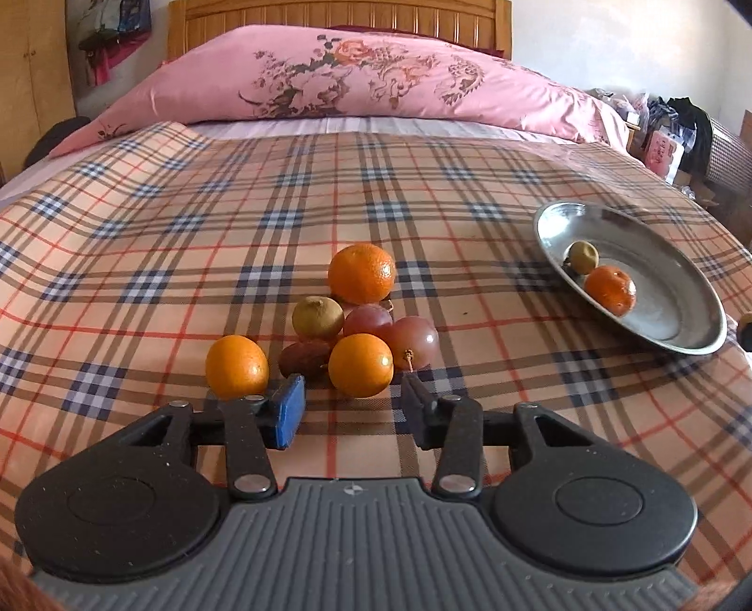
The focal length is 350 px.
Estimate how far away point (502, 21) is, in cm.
140.5
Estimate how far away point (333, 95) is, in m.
0.666
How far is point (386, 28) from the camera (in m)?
1.447
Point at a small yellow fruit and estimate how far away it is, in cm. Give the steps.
Pixel: (317, 317)
Edges: (292, 317), (344, 318)
Span in the image = sqrt((344 - 292)^2 + (318 - 317)^2) = 52 px
Actual span ≈ 2.8 cm
Depth = focal length * actual span / span in the image = 350 * 2.8 / 52 = 18.8 cm
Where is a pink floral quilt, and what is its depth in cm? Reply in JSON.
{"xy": [254, 71], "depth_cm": 63.1}
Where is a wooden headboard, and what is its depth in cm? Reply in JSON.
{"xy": [481, 24], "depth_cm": 143.3}
